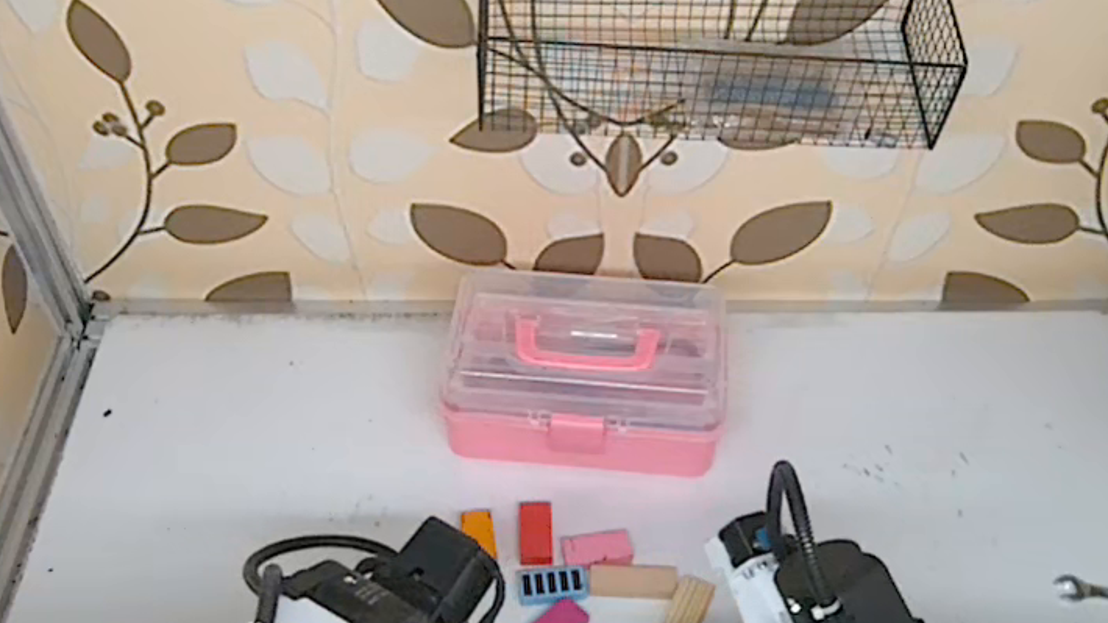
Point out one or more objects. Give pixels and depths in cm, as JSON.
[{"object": "pink plastic storage box", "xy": [596, 372], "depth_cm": 101.6}, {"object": "wooden block horizontal", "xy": [625, 578], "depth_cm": 101.6}]
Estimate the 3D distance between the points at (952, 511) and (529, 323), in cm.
43.0
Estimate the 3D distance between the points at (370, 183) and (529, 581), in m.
0.438
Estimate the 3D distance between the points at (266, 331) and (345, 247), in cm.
12.4
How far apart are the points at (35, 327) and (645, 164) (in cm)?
66.1
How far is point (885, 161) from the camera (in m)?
1.126
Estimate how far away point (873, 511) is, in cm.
108.0
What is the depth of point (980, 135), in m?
1.089
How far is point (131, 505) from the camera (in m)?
1.084
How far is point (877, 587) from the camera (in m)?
0.674
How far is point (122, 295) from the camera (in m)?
1.264
